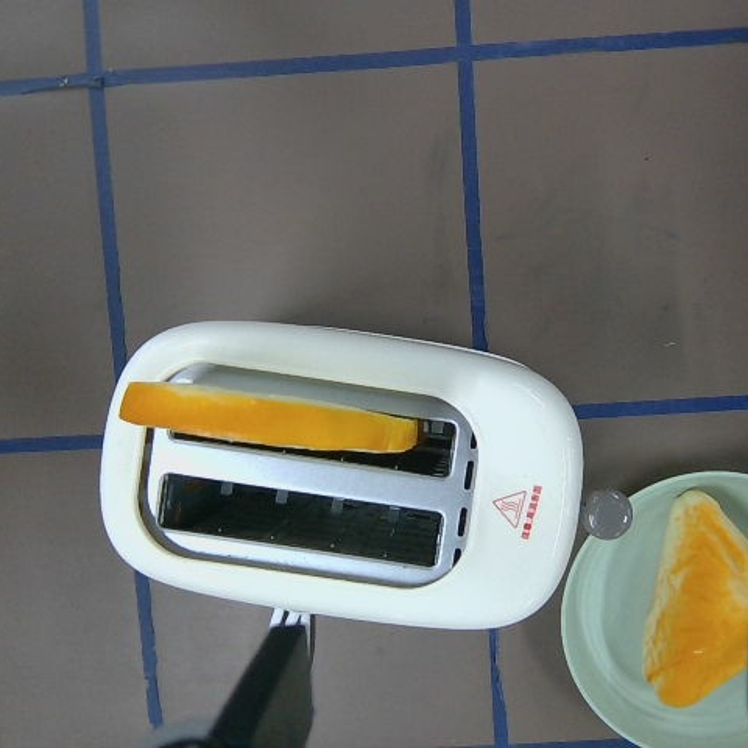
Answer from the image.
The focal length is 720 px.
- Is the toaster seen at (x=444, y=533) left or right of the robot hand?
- Left.
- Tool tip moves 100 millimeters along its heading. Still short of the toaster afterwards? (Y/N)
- Y.
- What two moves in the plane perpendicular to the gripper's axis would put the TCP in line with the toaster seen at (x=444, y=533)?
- 24 millimeters to the left, then 34 millimeters down.
